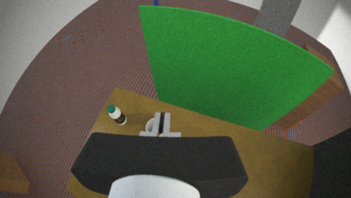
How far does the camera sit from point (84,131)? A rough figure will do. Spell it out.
one hundred forty-seven centimetres
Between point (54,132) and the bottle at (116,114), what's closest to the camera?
the bottle at (116,114)
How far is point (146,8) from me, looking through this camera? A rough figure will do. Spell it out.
sixty centimetres
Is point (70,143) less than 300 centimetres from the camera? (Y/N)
Y
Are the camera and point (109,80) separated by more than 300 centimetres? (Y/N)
N
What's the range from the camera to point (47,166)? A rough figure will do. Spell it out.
one hundred nineteen centimetres
